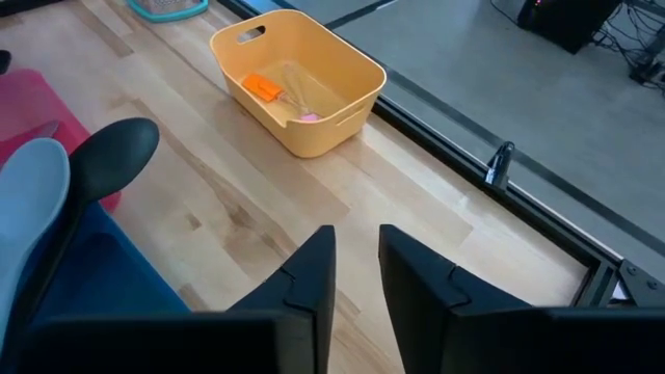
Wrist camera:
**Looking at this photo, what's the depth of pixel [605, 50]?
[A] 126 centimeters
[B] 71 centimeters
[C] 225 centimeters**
C

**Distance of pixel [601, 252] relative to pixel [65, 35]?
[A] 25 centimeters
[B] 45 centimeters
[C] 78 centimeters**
C

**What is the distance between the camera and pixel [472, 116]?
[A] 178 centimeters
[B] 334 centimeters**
A

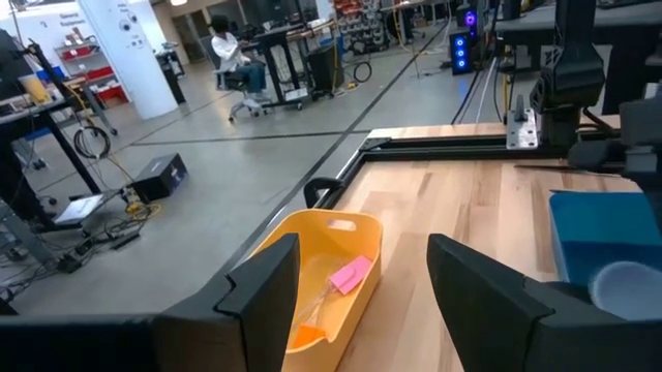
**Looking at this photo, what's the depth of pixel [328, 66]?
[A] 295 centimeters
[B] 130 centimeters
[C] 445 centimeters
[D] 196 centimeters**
C

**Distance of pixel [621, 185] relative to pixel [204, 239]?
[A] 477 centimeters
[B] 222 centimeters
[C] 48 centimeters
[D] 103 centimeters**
B

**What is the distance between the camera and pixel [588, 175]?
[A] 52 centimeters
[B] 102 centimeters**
A

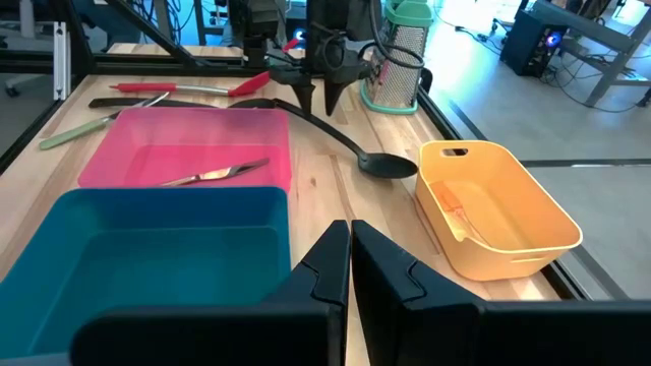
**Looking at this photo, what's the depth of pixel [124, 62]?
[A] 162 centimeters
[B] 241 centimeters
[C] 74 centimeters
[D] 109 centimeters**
C

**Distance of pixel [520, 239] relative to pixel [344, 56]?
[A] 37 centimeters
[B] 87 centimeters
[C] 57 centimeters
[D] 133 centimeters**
A

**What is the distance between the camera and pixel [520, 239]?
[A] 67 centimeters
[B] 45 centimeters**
B

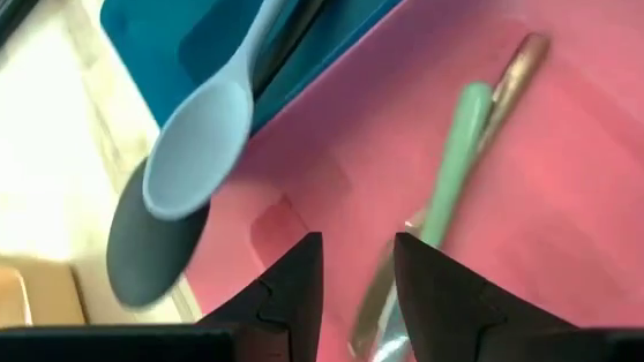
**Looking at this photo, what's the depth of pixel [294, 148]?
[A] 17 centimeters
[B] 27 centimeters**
B

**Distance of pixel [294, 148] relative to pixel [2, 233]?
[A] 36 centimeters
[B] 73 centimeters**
A

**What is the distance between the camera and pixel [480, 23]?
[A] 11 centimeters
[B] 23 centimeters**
B

